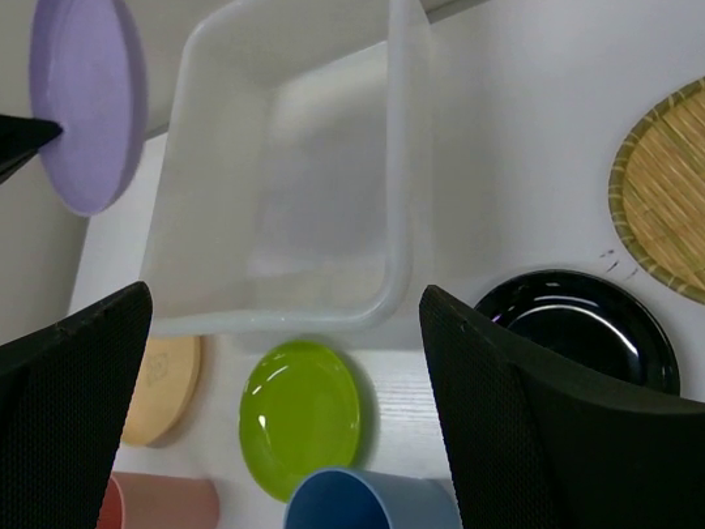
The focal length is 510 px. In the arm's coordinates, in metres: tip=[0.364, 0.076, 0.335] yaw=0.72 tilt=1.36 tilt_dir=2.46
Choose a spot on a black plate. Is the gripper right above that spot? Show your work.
Black plate: at (575, 314)
Going straight down, the gripper lands at: (567, 397)
Error right in the image ≈ 0.020 m
Error up in the image ≈ 0.057 m
Image right, in the arm's axes = (cos(yaw), sin(yaw)) = (cos(0.72), sin(0.72)) = (0.752, 0.659)
Image up, in the arm's axes = (-sin(yaw), cos(yaw)) = (-0.659, 0.752)
Move = error right · image right + error up · image up = 0.020 · (0.752, 0.659) + 0.057 · (-0.659, 0.752) = (-0.023, 0.056) m
New position = tip + move = (0.364, 0.076) + (-0.023, 0.056) = (0.341, 0.132) m
Distance to move = √((-0.023)² + 0.056²) = 0.061 m
Lined up (within 0.02 m)? 0.061 ≥ 0.02, so no
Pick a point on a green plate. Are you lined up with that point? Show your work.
Green plate: at (299, 402)
Going straight down, the gripper lands at: (567, 397)
Error right in the image ≈ -0.245 m
Error up in the image ≈ 0.012 m
Image right, in the arm's axes = (cos(yaw), sin(yaw)) = (cos(0.72), sin(0.72)) = (0.752, 0.659)
Image up, in the arm's axes = (-sin(yaw), cos(yaw)) = (-0.659, 0.752)
Move = error right · image right + error up · image up = -0.245 · (0.752, 0.659) + 0.012 · (-0.659, 0.752) = (-0.192, -0.152) m
New position = tip + move = (0.364, 0.076) + (-0.192, -0.152) = (0.172, -0.076) m
Distance to move = √((-0.192)² + (-0.152)²) = 0.245 m
Lined up (within 0.02 m)? 0.245 ≥ 0.02, so no
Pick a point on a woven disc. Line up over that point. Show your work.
Woven disc: at (659, 183)
Going straight down, the gripper lands at: (567, 397)
Error right in the image ≈ 0.096 m
Error up in the image ≈ 0.141 m
Image right, in the arm's axes = (cos(yaw), sin(yaw)) = (cos(0.72), sin(0.72)) = (0.752, 0.659)
Image up, in the arm's axes = (-sin(yaw), cos(yaw)) = (-0.659, 0.752)
Move = error right · image right + error up · image up = 0.096 · (0.752, 0.659) + 0.141 · (-0.659, 0.752) = (-0.021, 0.169) m
New position = tip + move = (0.364, 0.076) + (-0.021, 0.169) = (0.343, 0.245) m
Distance to move = √((-0.021)² + 0.169²) = 0.170 m
Lined up to begin with (within 0.02 m)? 0.170 ≥ 0.02, so no
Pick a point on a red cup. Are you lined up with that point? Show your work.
Red cup: at (149, 510)
Going straight down, the gripper lands at: (567, 397)
Error right in the image ≈ -0.349 m
Error up in the image ≈ -0.084 m
Image right, in the arm's axes = (cos(yaw), sin(yaw)) = (cos(0.72), sin(0.72)) = (0.752, 0.659)
Image up, in the arm's axes = (-sin(yaw), cos(yaw)) = (-0.659, 0.752)
Move = error right · image right + error up · image up = -0.349 · (0.752, 0.659) + (-0.084) · (-0.659, 0.752) = (-0.207, -0.293) m
New position = tip + move = (0.364, 0.076) + (-0.207, -0.293) = (0.157, -0.217) m
Distance to move = √((-0.207)² + (-0.293)²) = 0.359 m
Lined up (within 0.02 m)? 0.359 ≥ 0.02, so no
